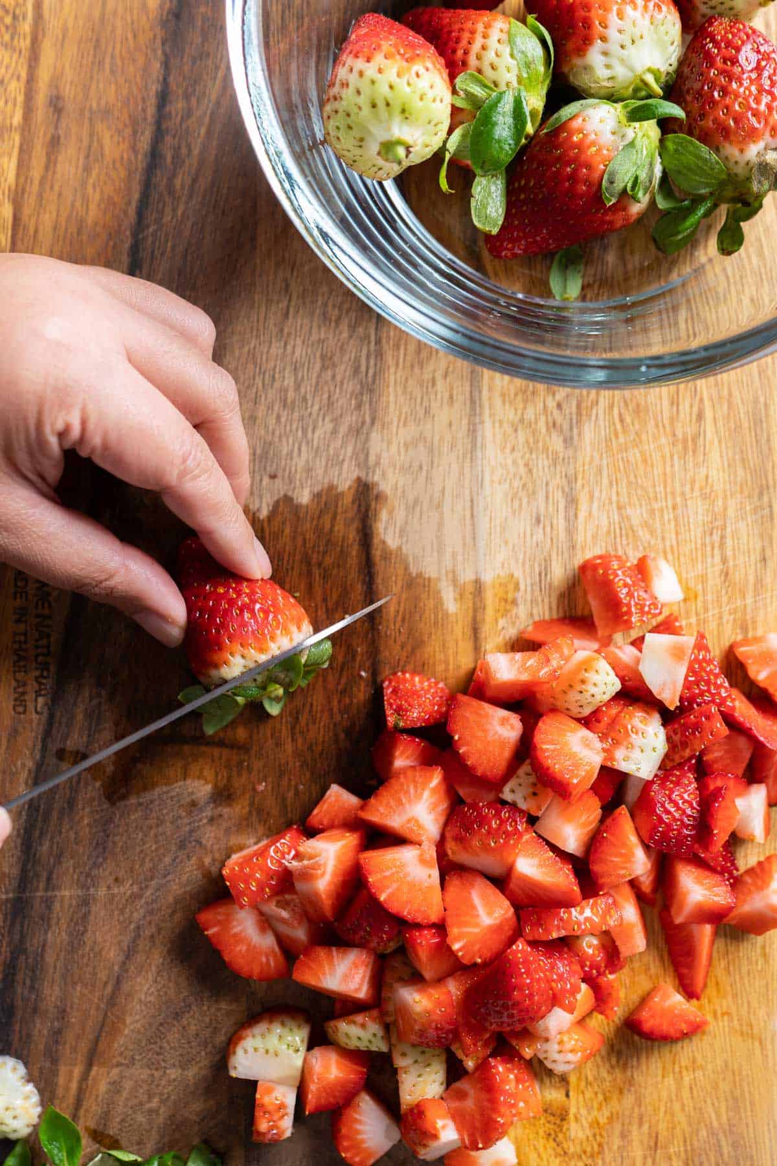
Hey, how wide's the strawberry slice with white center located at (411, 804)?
approximately 2.1 centimeters
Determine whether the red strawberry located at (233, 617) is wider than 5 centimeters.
nope
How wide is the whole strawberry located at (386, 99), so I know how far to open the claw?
approximately 3.1 centimeters
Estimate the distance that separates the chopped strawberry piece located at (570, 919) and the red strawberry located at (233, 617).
approximately 12.9 centimeters
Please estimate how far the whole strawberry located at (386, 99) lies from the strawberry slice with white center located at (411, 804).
approximately 19.3 centimeters
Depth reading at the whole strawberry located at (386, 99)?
approximately 36.7 centimeters
